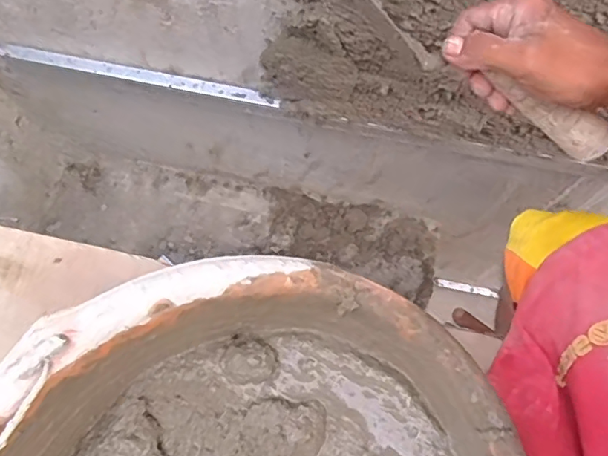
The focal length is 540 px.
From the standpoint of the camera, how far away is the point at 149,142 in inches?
38.82

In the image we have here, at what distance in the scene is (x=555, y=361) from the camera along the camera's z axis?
0.39 metres

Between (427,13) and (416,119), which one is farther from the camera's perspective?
(416,119)

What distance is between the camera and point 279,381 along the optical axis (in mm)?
275

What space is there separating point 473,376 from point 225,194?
34.38 inches

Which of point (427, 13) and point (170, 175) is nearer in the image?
point (427, 13)

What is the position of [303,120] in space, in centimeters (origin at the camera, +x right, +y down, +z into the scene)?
(-0.1, -14.4, 72.1)

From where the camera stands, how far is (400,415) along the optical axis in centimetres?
26.3

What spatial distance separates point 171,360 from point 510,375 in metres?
0.25

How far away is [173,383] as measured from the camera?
11.16 inches

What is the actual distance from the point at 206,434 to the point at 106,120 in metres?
0.77

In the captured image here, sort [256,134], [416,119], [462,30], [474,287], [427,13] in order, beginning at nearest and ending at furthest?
[462,30], [427,13], [416,119], [256,134], [474,287]

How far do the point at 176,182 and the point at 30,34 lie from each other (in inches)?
16.41

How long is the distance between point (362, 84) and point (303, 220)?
17.96 inches

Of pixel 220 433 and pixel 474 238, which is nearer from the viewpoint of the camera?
pixel 220 433

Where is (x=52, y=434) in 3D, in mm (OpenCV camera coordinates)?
(-116, 96, 251)

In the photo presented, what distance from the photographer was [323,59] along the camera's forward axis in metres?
0.60

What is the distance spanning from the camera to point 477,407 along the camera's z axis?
24.1 centimetres

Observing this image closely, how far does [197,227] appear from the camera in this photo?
1051mm

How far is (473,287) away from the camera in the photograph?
1428 mm

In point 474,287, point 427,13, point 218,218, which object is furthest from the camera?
point 474,287

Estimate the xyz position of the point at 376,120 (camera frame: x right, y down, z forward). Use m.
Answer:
(0.094, -0.139, 0.693)

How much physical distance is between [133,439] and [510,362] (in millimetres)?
274
